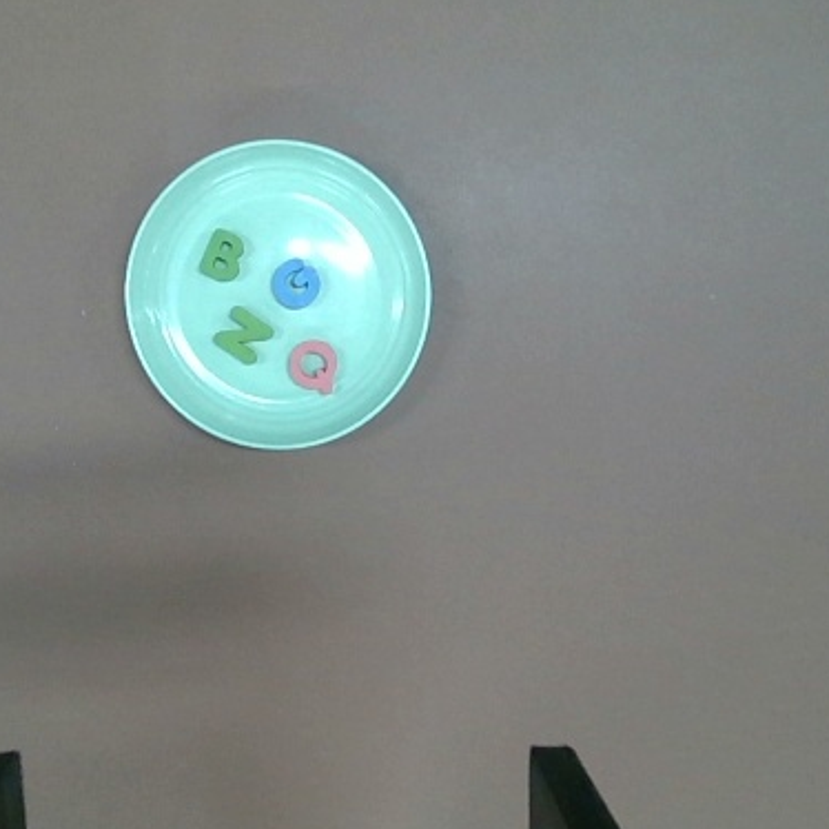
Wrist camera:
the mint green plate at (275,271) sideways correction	left: 0.023 m
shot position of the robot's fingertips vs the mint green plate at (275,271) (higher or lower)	lower
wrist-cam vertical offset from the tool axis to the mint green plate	up: 0.131 m
